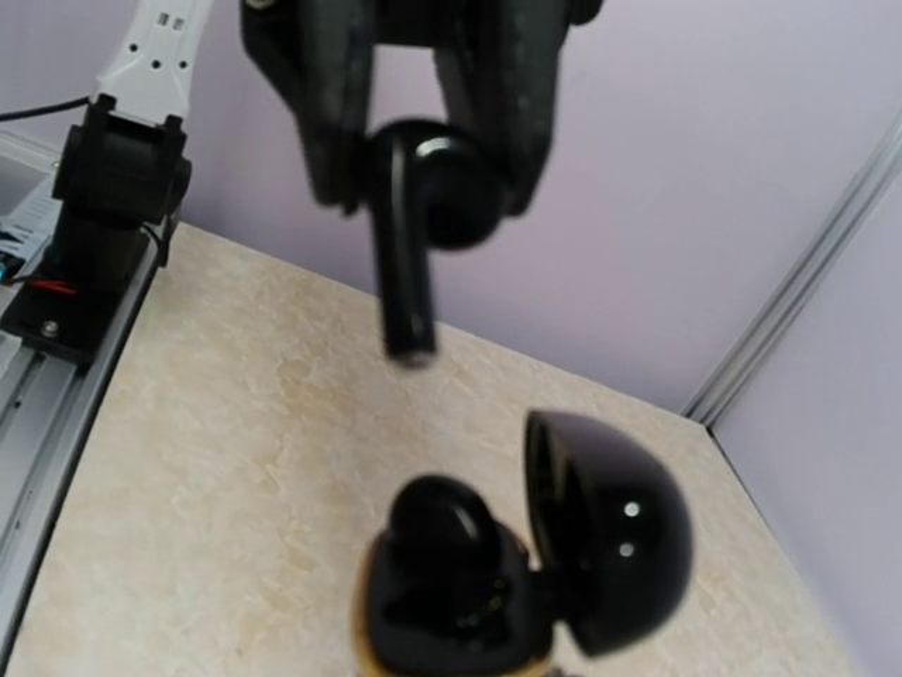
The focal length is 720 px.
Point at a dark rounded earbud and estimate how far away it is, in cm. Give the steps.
Pixel: (443, 529)
Opposite edges: (389, 525), (498, 525)
Apparent size = 498 - 389 = 109 px
Actual size ≈ 1.5 cm
Depth = focal length × actual size / apparent size = 720 × 1.5 / 109 = 9.9 cm
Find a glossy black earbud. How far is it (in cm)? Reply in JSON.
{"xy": [433, 191], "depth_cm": 8.1}
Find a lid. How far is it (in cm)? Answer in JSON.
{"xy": [609, 515], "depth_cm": 8.0}
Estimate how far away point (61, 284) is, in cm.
48.7
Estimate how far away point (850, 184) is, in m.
0.842
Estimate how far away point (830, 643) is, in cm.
63.1
